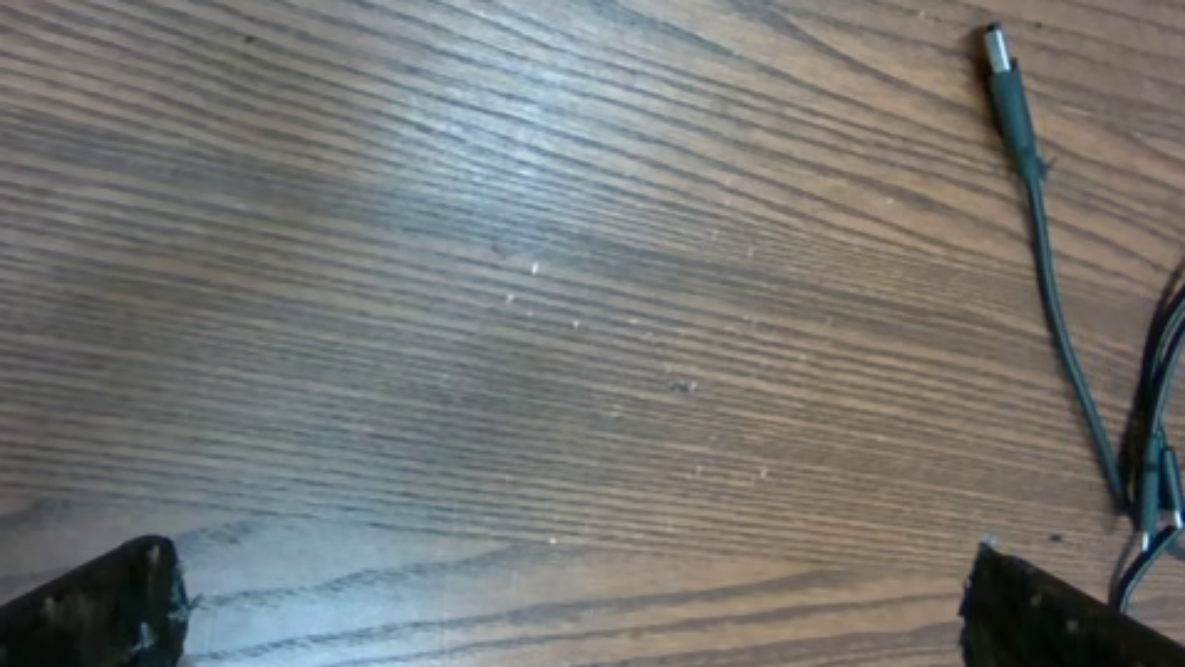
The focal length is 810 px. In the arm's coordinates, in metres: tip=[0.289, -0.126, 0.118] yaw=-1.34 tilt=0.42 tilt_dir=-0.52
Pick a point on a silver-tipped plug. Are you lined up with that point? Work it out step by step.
Silver-tipped plug: pixel (1000, 63)
Going straight down, the gripper lands at: (444, 360)
Error right in the image ≈ 0.168 m
Error up in the image ≈ 0.085 m
Image right, in the arm's axes = (cos(yaw), sin(yaw)) = (cos(-1.34), sin(-1.34)) = (0.229, -0.973)
Image up, in the arm's axes = (-sin(yaw), cos(yaw)) = (0.973, 0.229)
Move = error right × image right + error up × image up = 0.168 × (0.229, -0.973) + 0.085 × (0.973, 0.229) = (0.121, -0.144) m
Goal = tip + move = (0.289, -0.126) + (0.121, -0.144) = (0.410, -0.270) m
Length of the move = √(0.121² + (-0.144)²) = 0.188 m
Lined up (within 0.02 m)? 0.188 ≥ 0.02, so no
